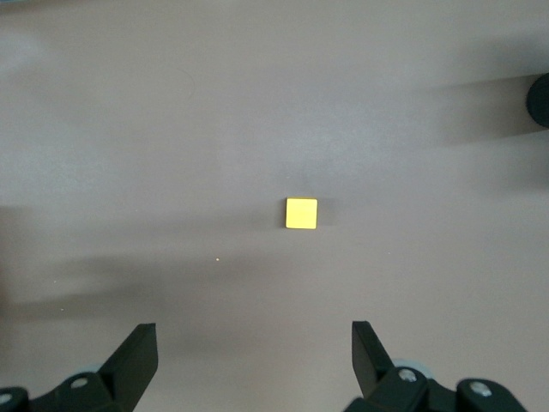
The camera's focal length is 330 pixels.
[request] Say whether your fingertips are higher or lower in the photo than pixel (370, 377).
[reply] The fingertips are higher in the photo.
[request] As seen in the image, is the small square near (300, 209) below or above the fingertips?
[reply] The small square near (300, 209) appears above the fingertips in the image.
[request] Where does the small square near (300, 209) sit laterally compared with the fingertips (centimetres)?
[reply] Maybe 5.4 cm right.
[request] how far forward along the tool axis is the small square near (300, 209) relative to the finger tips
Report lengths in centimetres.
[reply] Approx. 38.5 cm.
